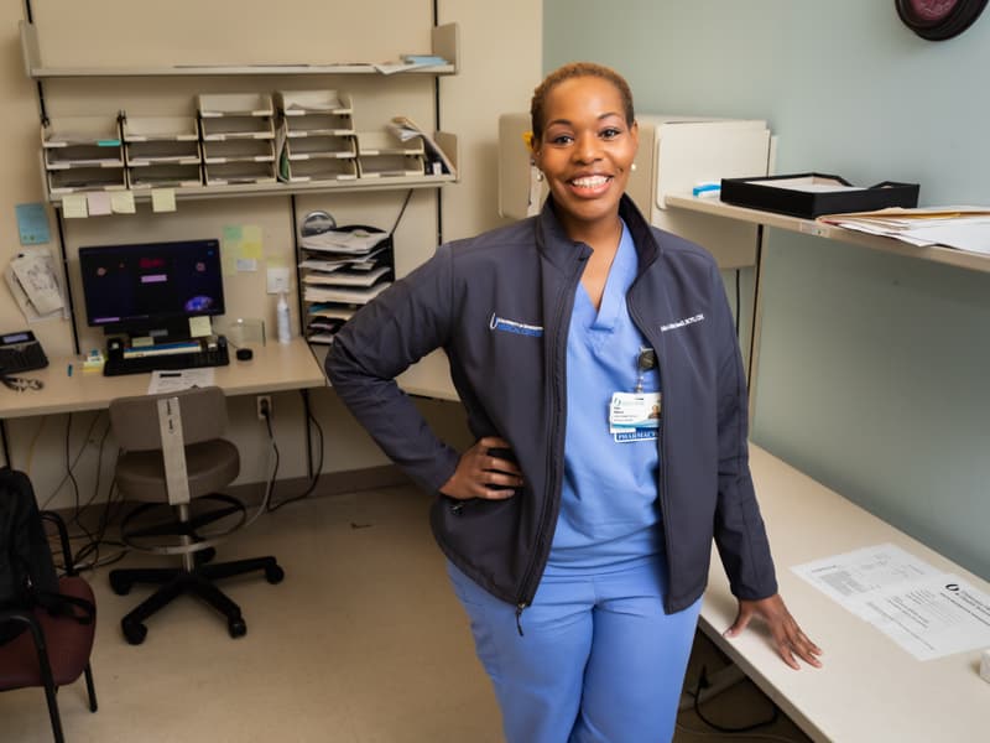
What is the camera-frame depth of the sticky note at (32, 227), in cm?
338.7
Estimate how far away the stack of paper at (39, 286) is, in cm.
342.6
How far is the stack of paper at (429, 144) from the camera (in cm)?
352.5
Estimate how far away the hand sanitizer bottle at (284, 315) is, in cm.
365.8
